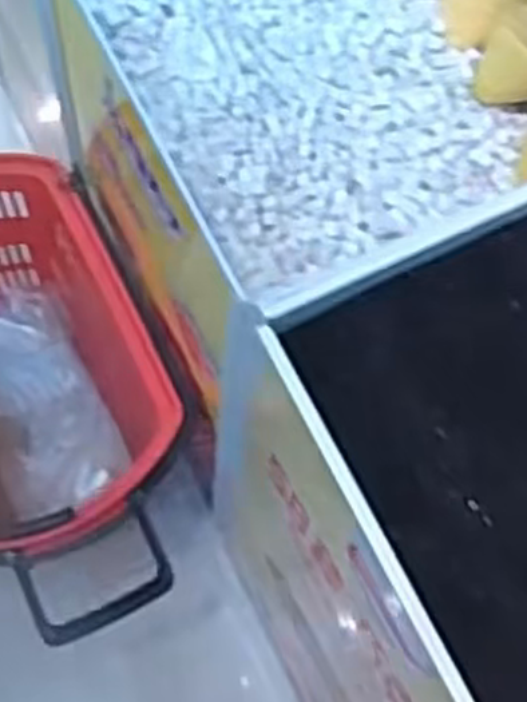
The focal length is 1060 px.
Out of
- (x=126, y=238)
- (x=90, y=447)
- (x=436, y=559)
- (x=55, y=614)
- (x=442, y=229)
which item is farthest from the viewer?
(x=90, y=447)

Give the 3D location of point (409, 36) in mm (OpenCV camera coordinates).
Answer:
(123, -262, 870)

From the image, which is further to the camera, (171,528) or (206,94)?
(171,528)

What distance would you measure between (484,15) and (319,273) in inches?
10.33

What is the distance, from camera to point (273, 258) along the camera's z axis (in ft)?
2.72

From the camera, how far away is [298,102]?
2.836 ft

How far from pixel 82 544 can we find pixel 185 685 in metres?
0.41

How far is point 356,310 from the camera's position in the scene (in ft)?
2.59

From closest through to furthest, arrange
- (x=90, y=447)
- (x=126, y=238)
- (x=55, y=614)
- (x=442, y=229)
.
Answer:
1. (x=442, y=229)
2. (x=55, y=614)
3. (x=126, y=238)
4. (x=90, y=447)

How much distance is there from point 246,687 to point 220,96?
847 millimetres

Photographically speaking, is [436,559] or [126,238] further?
[126,238]

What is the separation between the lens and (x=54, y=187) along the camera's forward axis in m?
1.26

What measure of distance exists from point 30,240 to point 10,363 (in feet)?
0.65

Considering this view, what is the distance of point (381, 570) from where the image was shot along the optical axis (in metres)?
0.70

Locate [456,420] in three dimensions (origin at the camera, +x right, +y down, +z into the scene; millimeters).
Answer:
(135, 47, 771)

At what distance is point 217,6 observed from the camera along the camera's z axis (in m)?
0.86

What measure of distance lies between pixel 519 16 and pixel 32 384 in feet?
2.88

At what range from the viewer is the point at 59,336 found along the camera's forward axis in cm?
147.6

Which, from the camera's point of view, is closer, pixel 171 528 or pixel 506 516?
pixel 506 516

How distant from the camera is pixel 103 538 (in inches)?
43.85

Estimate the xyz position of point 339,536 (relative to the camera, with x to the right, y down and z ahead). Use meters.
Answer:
(0.053, 0.131, 0.782)

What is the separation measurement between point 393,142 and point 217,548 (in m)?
0.72

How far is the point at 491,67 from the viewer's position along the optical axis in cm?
86.2
